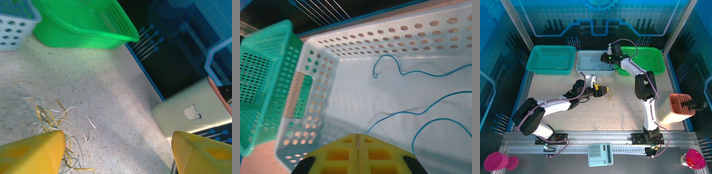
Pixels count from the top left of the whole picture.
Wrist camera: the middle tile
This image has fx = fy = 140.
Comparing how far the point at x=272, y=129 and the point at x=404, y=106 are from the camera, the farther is the point at x=272, y=129.
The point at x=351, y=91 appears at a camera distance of 0.266 metres.
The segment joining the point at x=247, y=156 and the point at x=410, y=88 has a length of 0.570 metres.
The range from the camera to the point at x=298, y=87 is 0.246 metres.
